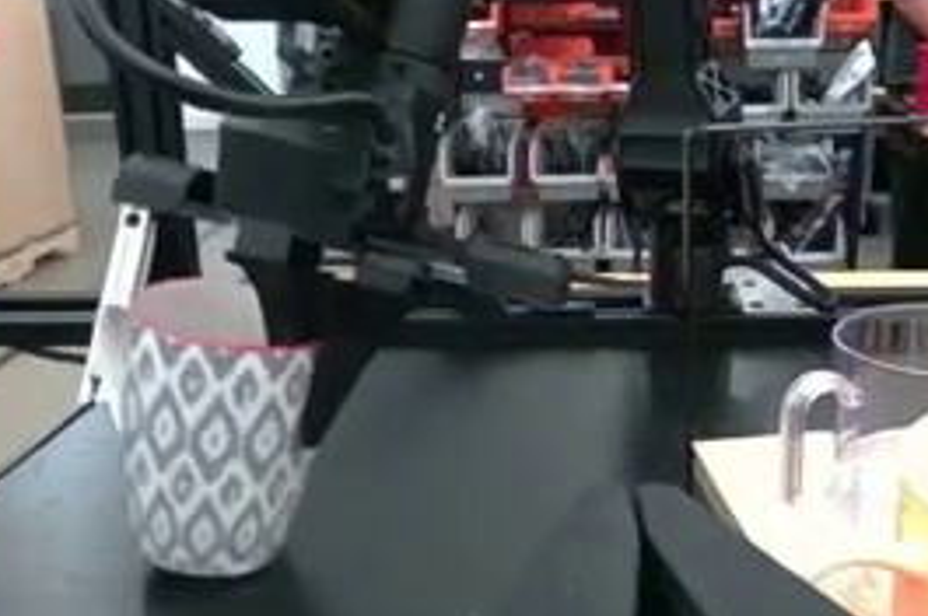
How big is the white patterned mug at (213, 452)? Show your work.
Real span ≈ 12.5 cm
Edges: (213, 281), (213, 575)
Span in the image = 575 - 281 = 294 px
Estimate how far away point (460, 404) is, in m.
0.671
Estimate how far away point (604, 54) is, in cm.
262.8
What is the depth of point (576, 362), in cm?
73.0
